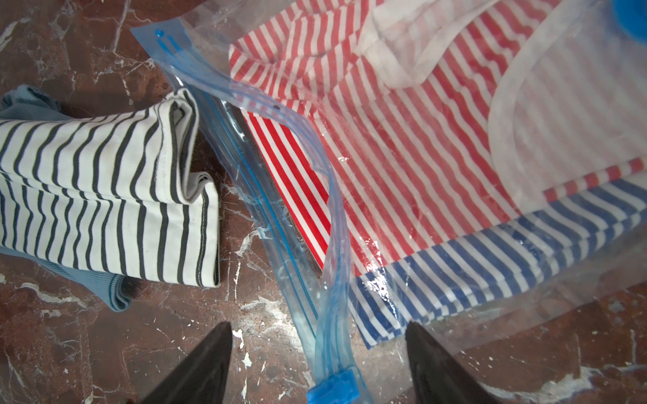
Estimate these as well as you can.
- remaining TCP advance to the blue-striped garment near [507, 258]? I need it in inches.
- roughly 1.9in
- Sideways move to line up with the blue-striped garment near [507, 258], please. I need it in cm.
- 11.5cm right
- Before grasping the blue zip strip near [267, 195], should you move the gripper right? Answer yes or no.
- no
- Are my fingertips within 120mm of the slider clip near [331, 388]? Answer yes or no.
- yes
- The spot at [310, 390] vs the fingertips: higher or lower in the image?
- lower
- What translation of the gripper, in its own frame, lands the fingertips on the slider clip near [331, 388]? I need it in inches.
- 0.3in right, 2.6in down, 0.5in forward
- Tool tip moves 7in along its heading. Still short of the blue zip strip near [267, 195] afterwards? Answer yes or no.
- no
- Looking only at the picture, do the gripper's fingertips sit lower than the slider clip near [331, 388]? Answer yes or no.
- no
